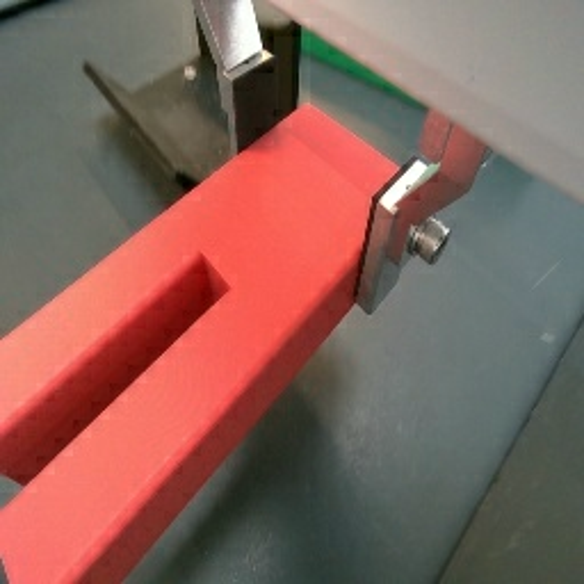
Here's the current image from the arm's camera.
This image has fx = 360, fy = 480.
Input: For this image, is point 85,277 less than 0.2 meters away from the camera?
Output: Yep.
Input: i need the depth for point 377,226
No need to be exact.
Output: 11 centimeters.
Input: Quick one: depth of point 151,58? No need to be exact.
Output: That's 33 centimeters.
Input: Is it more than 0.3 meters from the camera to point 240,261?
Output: Nope.
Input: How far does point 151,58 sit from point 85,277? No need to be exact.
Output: My estimate is 27 centimeters.
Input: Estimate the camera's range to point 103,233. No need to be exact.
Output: It's about 24 centimeters away.
